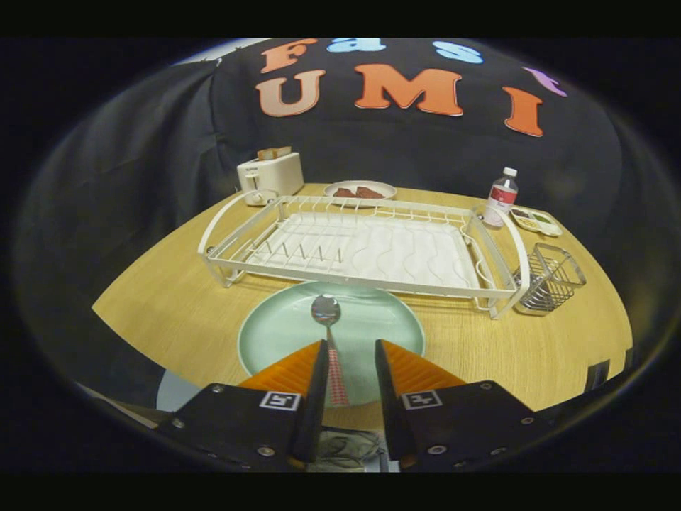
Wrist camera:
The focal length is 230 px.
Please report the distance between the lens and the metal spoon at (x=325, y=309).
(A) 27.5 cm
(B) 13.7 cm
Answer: A
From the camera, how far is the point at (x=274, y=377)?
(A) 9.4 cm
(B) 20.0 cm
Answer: A
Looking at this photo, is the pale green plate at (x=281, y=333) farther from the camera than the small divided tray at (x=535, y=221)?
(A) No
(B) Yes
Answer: A
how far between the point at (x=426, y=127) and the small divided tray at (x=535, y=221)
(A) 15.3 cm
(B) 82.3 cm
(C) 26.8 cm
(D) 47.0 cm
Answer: D
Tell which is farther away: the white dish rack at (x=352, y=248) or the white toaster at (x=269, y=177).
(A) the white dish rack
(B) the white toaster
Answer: B
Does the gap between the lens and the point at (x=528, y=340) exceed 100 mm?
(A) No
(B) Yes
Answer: B
